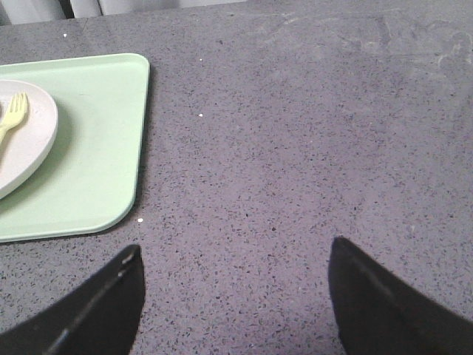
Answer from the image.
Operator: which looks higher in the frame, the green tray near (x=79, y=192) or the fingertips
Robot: the green tray near (x=79, y=192)
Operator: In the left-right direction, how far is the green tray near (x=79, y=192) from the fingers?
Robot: 15.1 cm left
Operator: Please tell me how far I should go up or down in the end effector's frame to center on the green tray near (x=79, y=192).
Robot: 7.1 cm down
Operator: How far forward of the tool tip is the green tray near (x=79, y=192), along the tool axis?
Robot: 21.6 cm
